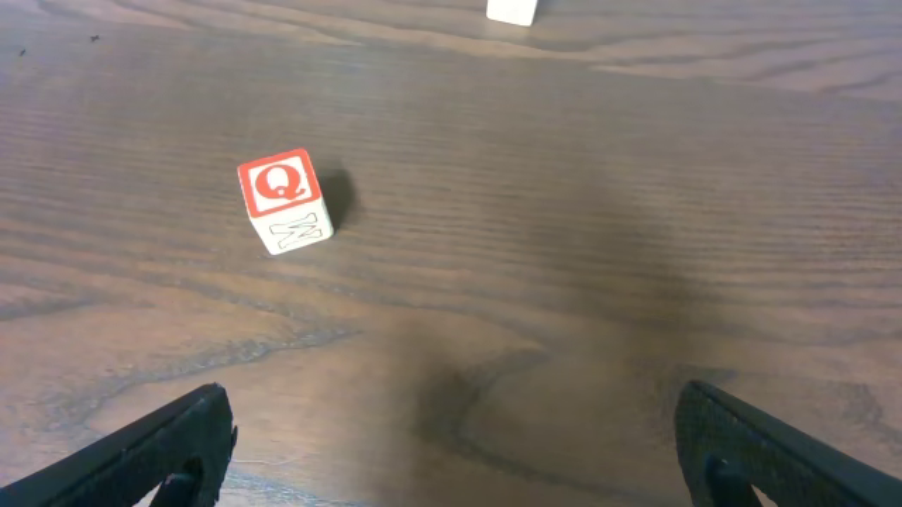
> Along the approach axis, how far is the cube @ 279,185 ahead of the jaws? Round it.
about 0.11 metres
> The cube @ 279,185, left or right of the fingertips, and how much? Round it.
left 0.07 metres
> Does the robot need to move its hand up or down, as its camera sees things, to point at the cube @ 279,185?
up
